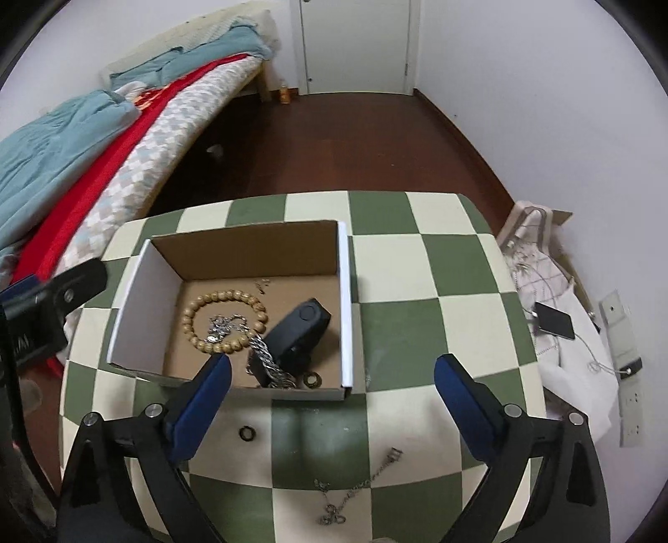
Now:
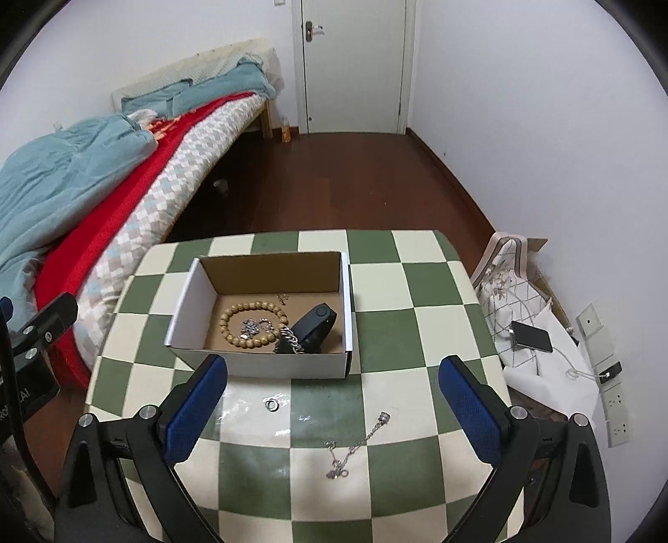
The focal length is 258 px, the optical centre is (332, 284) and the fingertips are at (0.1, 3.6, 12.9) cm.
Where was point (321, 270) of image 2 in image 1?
[312, 246]
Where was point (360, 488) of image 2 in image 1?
[359, 536]
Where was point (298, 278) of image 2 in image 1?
[283, 257]
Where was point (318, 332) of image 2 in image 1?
[305, 340]
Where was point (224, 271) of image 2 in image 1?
[184, 252]
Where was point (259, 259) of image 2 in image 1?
[231, 233]
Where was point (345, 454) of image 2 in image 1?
[342, 497]
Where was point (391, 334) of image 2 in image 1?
[407, 334]
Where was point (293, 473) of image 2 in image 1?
[277, 519]
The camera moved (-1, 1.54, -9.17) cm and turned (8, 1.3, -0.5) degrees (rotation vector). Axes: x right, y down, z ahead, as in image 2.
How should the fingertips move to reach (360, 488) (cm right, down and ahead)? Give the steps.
Match in image 1: (359, 536)
Lens distortion: too large to triangulate
Depth by eye ≈ 19.1 cm
Right of the camera ≈ 2.7 cm
Down from the camera ≈ 19.8 cm
Offset = (right, down, depth) - fingertips = (2.7, 19.8, 19.1) - (0.1, 3.6, 12.9) = (2.6, 16.2, 6.2) cm
Between the fingers? no
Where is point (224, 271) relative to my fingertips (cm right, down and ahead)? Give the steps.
Match in image 1: (184, 252)
Lens distortion: too large to triangulate
Depth by eye ≈ 30.5 cm
Right of the camera ≈ -13.6 cm
Down from the camera ≈ -1.5 cm
Offset = (right, down, depth) - fingertips = (-13.6, -1.5, 30.5) - (0.1, 3.6, 12.9) = (-13.7, -5.1, 17.6) cm
Between the fingers? no
